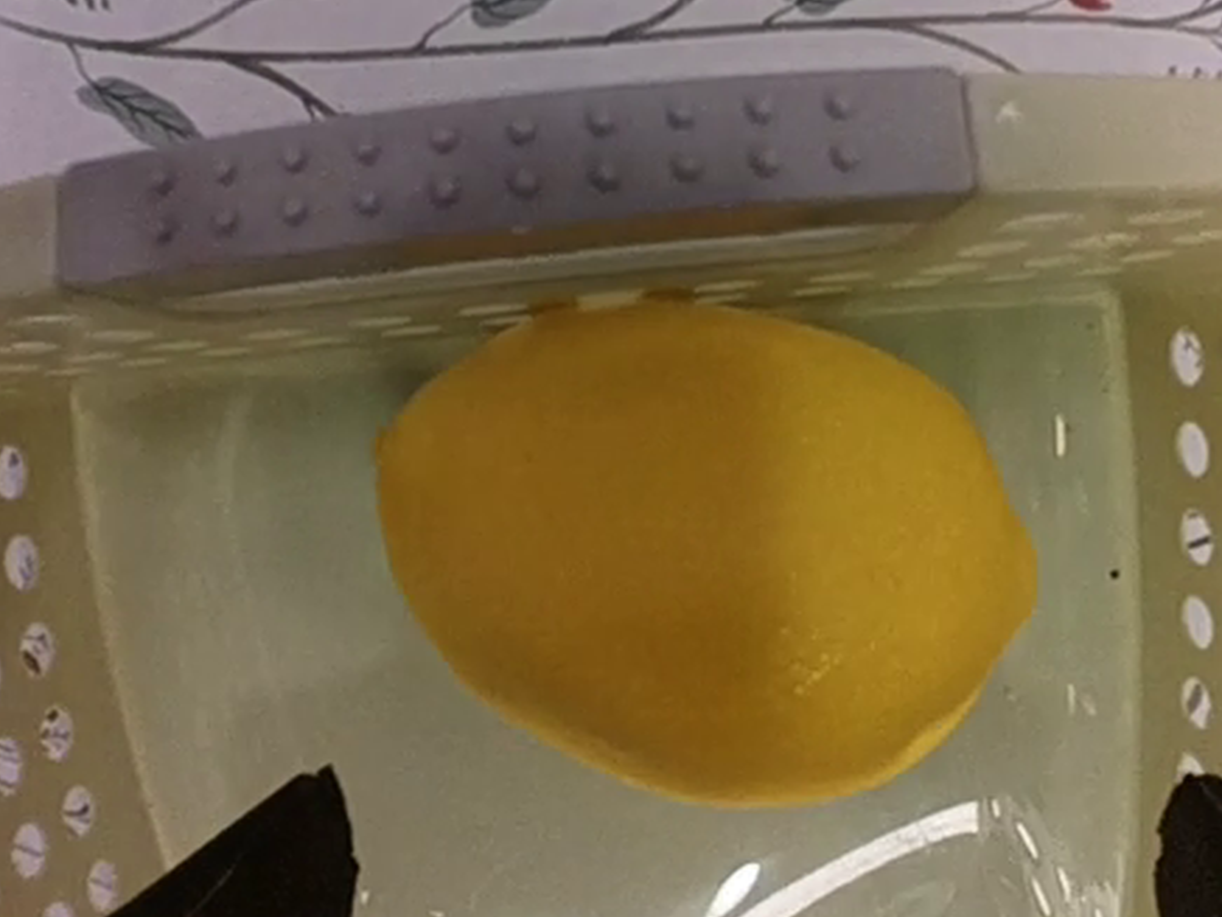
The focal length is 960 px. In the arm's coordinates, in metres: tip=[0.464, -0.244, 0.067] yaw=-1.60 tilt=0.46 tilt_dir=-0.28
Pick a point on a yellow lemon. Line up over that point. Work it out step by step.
Yellow lemon: at (710, 539)
Spot straight below the gripper: (745, 796)
Gap right in the image ~ -0.004 m
Gap up in the image ~ 0.033 m
Image right, in the arm's axes = (cos(yaw), sin(yaw)) = (cos(-1.60), sin(-1.60)) = (-0.029, -1.000)
Image up, in the arm's axes = (-sin(yaw), cos(yaw)) = (1.000, -0.029)
Move = gap right * image right + gap up * image up = -0.004 * (-0.029, -1.000) + 0.033 * (1.000, -0.029) = (0.033, 0.003) m
New position = tip + move = (0.464, -0.244) + (0.033, 0.003) = (0.497, -0.241) m
Distance to move = sqrt(0.033**2 + 0.003**2) = 0.033 m
Lined up already (within 0.02 m)? 0.033 >= 0.02, so no
